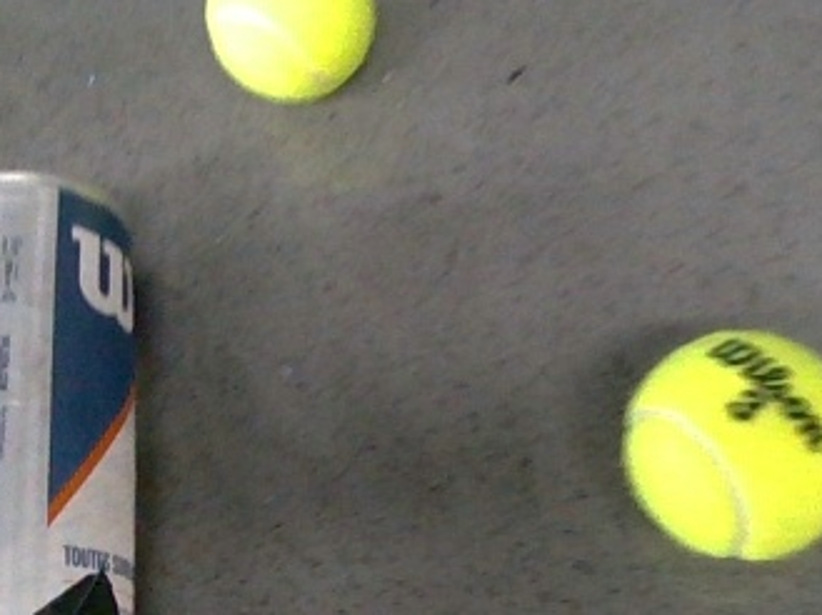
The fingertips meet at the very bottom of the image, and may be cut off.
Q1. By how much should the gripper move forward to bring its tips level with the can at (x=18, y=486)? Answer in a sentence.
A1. The axial distance from the jaws to the can at (x=18, y=486) is 17.0 centimeters.

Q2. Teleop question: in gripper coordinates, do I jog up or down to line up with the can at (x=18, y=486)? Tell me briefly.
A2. Go down.

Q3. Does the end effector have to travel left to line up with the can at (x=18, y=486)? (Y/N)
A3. Y.

